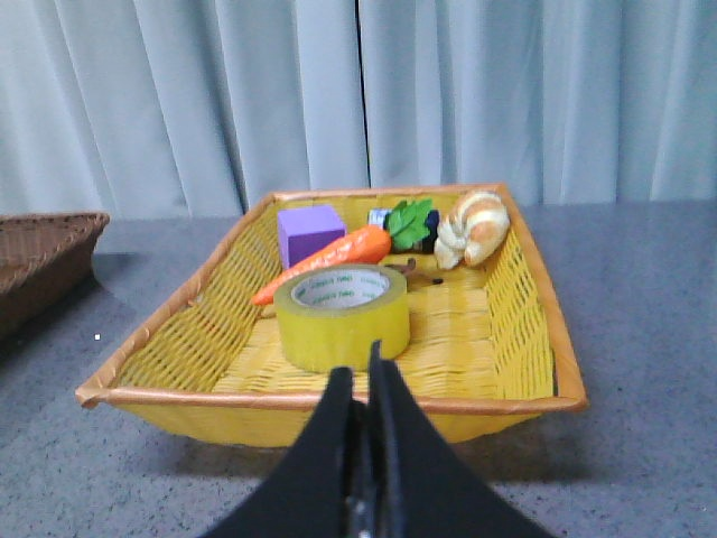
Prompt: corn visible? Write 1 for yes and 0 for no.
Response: 0

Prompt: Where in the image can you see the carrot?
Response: (x=326, y=258)

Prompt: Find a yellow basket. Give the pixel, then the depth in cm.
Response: (x=527, y=325), 39 cm

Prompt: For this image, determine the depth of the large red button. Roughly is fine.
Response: I don't see a large red button.

